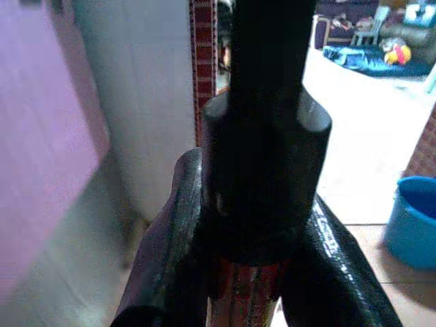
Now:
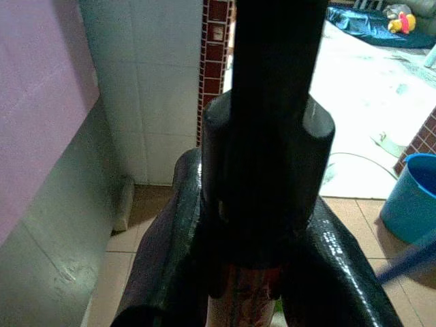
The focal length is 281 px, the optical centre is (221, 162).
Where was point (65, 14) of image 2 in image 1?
[82, 87]
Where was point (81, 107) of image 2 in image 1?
[95, 159]
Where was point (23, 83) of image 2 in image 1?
[49, 144]
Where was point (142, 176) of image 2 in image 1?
[153, 214]
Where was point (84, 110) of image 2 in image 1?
[97, 159]
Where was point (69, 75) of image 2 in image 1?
[85, 133]
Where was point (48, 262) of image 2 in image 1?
[66, 290]
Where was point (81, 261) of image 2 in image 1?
[96, 292]
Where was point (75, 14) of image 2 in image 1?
[90, 85]
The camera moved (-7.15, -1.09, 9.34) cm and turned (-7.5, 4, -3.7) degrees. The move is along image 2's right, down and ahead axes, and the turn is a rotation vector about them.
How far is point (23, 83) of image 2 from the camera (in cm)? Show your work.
Same point in image 1: (49, 144)
Lens distortion: small
Corrected for the turn = (49, 144) rotated by (7.5, -4, 3.7) degrees = (20, 92)
Parallax in y = 92 − 83 = 9 px, too small to triangulate
Estimated depth ≈ 39.7 cm
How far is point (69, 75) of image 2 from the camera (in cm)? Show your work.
Same point in image 1: (85, 133)
Lens distortion: small
Corrected for the turn = (85, 133) rotated by (7.5, -4, 3.7) degrees = (60, 83)
Parallax in x = 60 − 69 = -9 px, too small to triangulate
Estimated depth ≈ 53.5 cm
